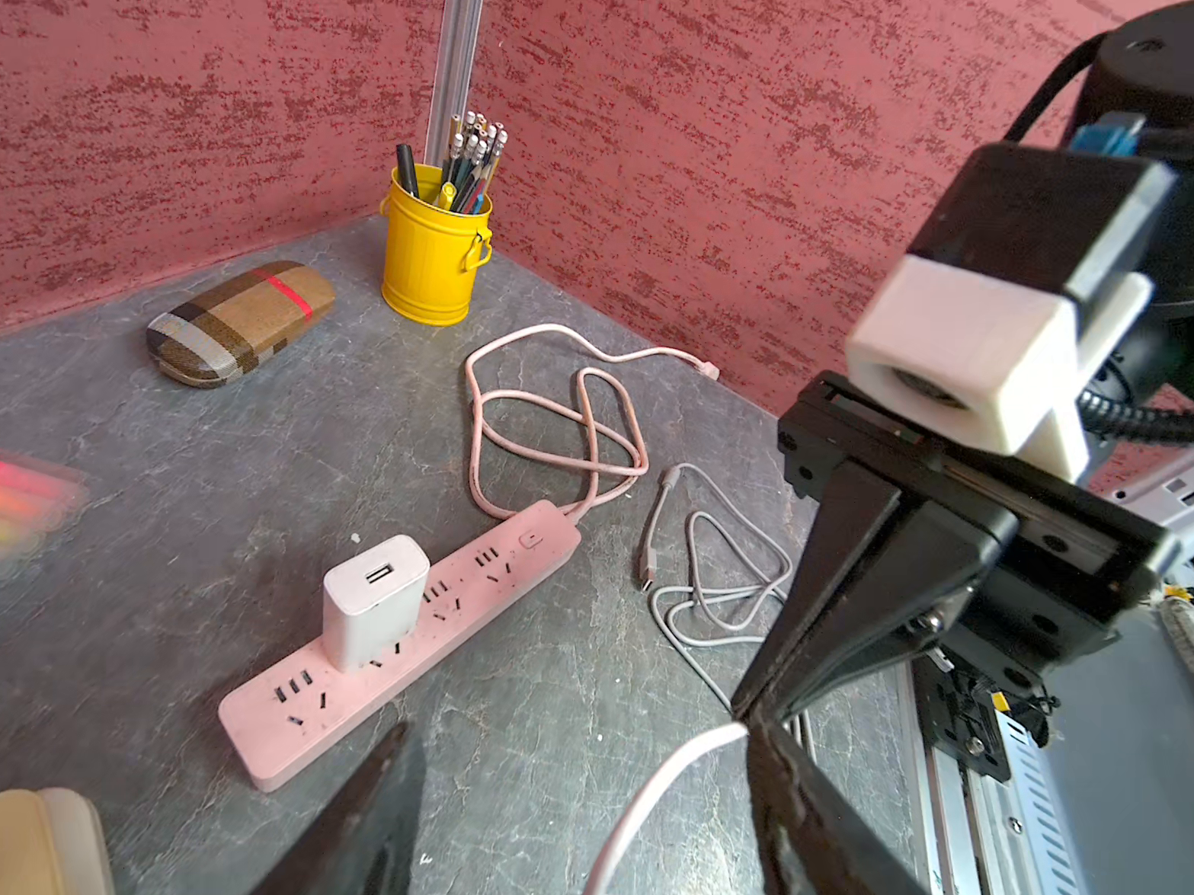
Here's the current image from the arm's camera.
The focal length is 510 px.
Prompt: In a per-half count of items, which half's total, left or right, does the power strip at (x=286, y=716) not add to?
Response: Right.

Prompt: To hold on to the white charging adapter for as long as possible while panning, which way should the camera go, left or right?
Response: Left.

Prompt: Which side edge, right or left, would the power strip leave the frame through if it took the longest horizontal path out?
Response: Right.

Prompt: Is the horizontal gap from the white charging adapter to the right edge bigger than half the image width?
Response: Yes.

